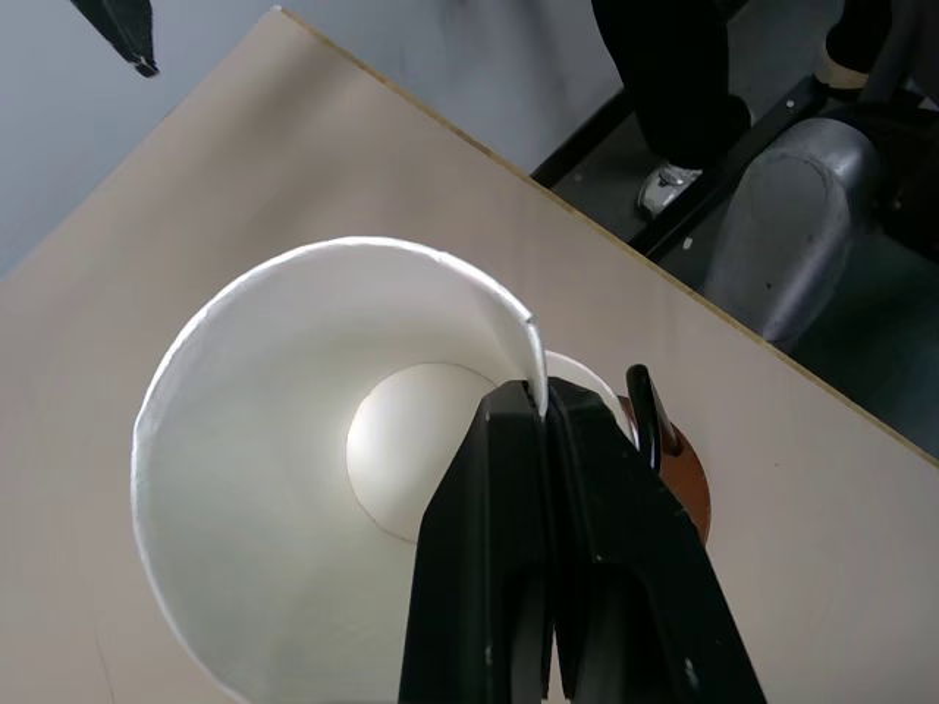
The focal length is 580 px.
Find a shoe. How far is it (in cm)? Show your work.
Location: (669, 179)
Edge pixels: (639, 210), (682, 168)
Span in pixels = sqrt((682 - 639)^2 + (210 - 168)^2) = 60 px
Real span: about 9.4 cm
Distance from the camera = focal length * real span / span in pixels = 580 * 9.4 / 60 = 90.9 cm
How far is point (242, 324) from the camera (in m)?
0.10
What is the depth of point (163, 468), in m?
0.10
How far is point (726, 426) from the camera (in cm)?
26.3
